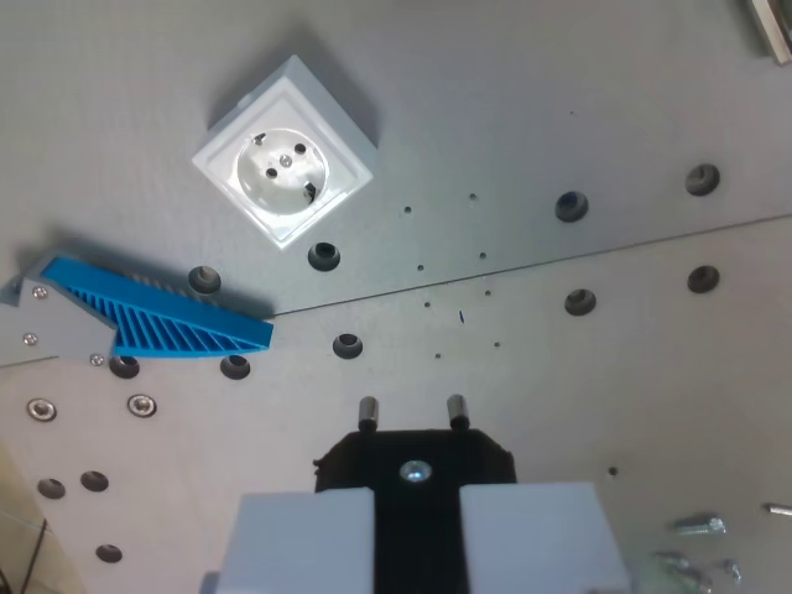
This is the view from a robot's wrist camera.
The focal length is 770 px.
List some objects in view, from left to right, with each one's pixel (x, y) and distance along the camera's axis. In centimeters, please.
1. silver metal bolt: [42, 410]; 47.5 cm
2. silver metal bolt: [141, 406]; 47.4 cm
3. white power socket: [287, 154]; 36.1 cm
4. silver metal bolt: [673, 561]; 54.7 cm
5. silver metal bolt: [707, 524]; 53.0 cm
6. silver metal bolt: [729, 566]; 55.2 cm

